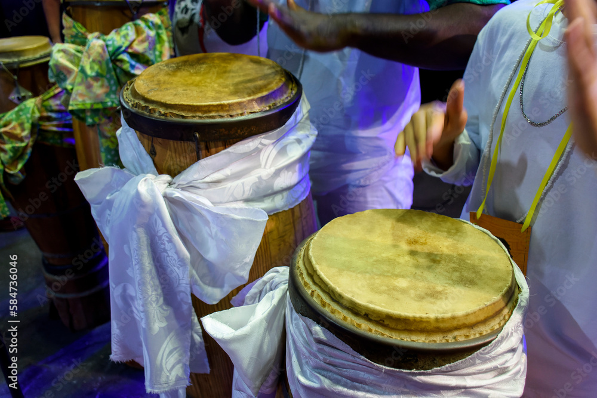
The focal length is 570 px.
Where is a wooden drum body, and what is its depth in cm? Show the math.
Pixel: (405, 286)
Edge pixels: (290, 272), (516, 301)
Span in the image = sqrt((516 - 290)^2 + (301 - 272)^2) = 228 px
True span ≈ 31.0 cm
Distance = focal length * true span / span in the image = 570 * 31.0 / 228 = 77.5 cm
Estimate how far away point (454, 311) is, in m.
0.737
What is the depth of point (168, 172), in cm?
108.6
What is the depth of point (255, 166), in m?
1.061
